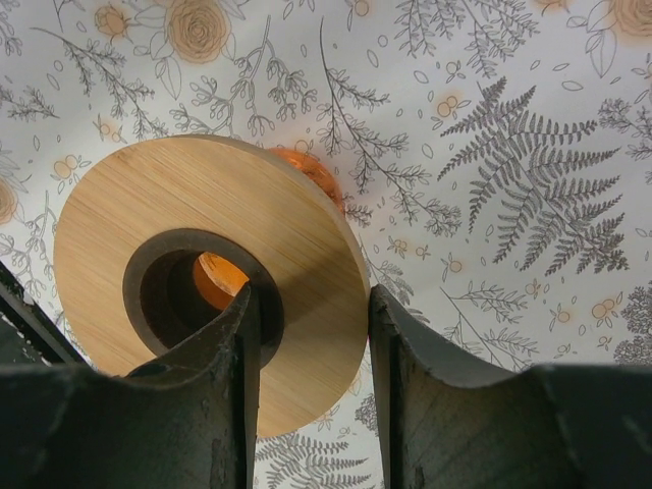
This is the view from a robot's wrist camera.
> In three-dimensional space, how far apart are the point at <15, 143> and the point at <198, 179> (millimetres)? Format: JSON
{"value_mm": 243}
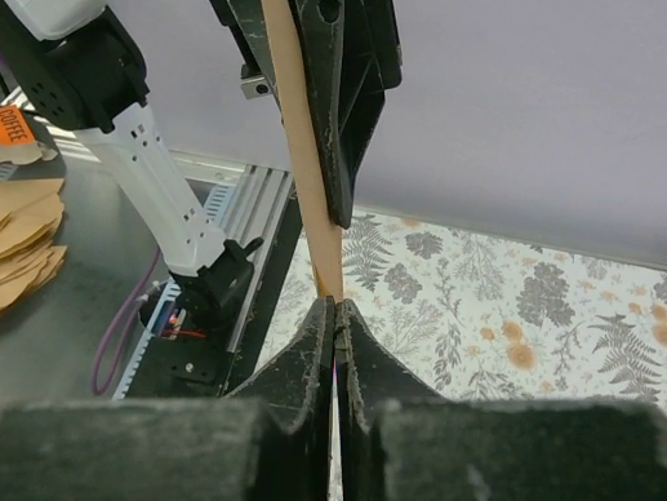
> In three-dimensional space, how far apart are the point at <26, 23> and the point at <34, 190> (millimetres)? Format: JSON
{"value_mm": 511}
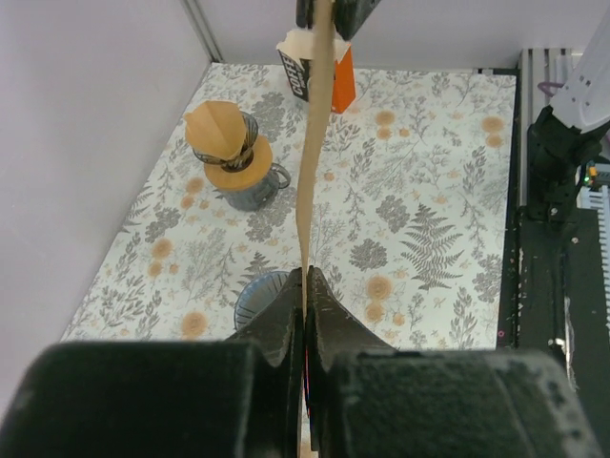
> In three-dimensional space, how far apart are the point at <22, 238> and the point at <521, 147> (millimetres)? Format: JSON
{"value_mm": 847}
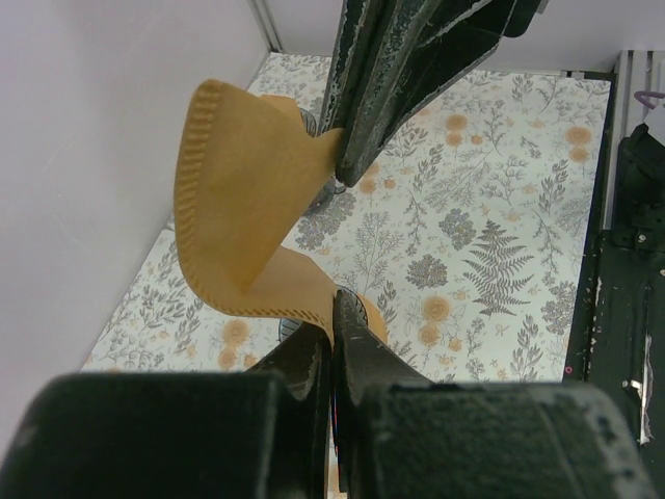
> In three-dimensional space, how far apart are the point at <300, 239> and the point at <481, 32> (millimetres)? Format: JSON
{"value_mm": 579}
